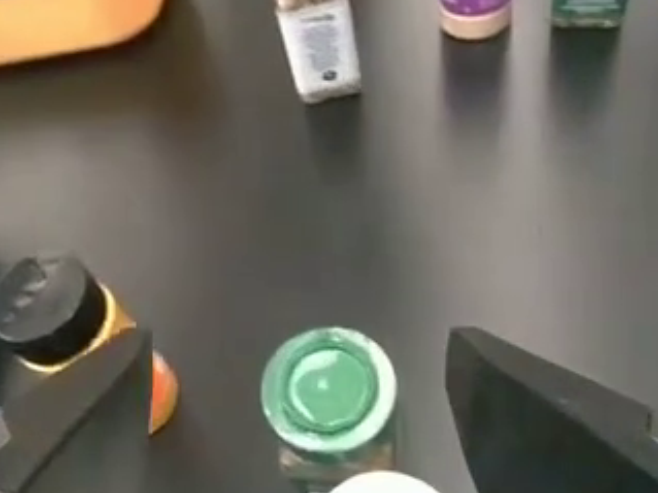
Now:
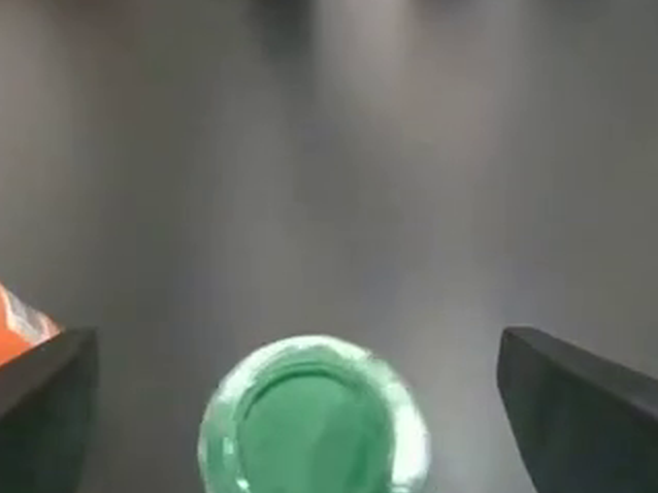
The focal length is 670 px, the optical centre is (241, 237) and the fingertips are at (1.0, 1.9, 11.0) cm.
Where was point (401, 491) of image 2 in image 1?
[379, 415]
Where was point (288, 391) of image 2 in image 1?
[315, 357]
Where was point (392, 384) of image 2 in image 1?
[380, 356]
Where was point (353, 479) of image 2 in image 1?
[351, 406]
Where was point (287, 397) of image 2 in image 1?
[314, 360]
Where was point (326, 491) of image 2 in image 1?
[333, 412]
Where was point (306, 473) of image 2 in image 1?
[322, 402]
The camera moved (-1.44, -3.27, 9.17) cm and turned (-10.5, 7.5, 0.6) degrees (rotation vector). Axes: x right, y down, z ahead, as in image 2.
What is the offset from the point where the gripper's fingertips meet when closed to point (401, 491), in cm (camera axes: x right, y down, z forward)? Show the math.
Same point in image 1: (379, 415)
Lens distortion: small
With the camera's turn undone = (379, 415) rotated by (10.5, -7.5, -0.6) degrees = (288, 285)
Shift in y = 285 - 491 = -206 px
Pixels from centre = 285 - 237 = 48 px
Depth = (focal length * move down - pixels from centre * move ahead) / shift = (670 * (-3.27) - 48 * 9.17) / (-206) = (-2190.9 - 440.16) / (-206) = -2631.06 / (-206) = 12.8 cm
Right of the camera = (x - centre x) * depth / focal length = (401 - 241) * 12.8 / 670 = 3.1 cm
Down from the camera = (y - centre y) * depth / focal length = (491 - 237) * 12.8 / 670 = 4.9 cm
Offset = (right, down, depth) - fingertips = (3.1, 4.9, 12.8) - (1.0, 1.9, 11.0) = (2.1, 3.0, 1.8) cm
Would the fingertips close on that exact spot? no
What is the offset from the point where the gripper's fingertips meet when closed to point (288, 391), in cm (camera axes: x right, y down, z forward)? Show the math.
Same point in image 1: (315, 357)
Lens distortion: small
With the camera's turn undone = (315, 357) rotated by (10.5, -7.5, -0.6) degrees = (227, 232)
Shift in y = 232 - 391 = -159 px
Pixels from centre = 232 - 237 = -5 px
Depth = (focal length * move down - pixels from centre * move ahead) / shift = (670 * (-3.27) - (-5) * 9.17) / (-159) = (-2190.9 - (-45.85)) / (-159) = -2145.05 / (-159) = 13.5 cm
Right of the camera = (x - centre x) * depth / focal length = (288 - 241) * 13.5 / 670 = 0.9 cm
Down from the camera = (y - centre y) * depth / focal length = (391 - 237) * 13.5 / 670 = 3.1 cm
Offset = (right, down, depth) - fingertips = (0.9, 3.1, 13.5) - (1.0, 1.9, 11.0) = (-0.1, 1.2, 2.5) cm
Would the fingertips close on that exact spot? no
